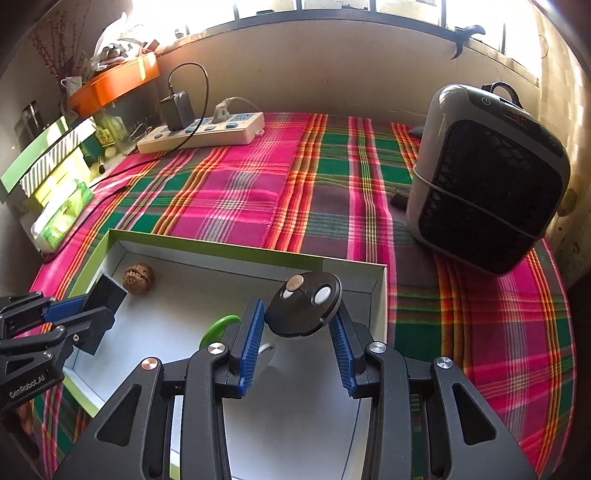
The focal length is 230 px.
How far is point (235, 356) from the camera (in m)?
0.074
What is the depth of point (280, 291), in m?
0.119
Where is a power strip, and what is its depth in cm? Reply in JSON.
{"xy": [241, 129], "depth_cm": 28.5}
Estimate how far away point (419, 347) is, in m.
0.122
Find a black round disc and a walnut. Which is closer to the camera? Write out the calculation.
Black round disc: pixel (292, 314), depth ~ 10.4 cm
Walnut: pixel (138, 279), depth ~ 14.7 cm
Compare the depths: 10.4 < 14.7
Answer: black round disc
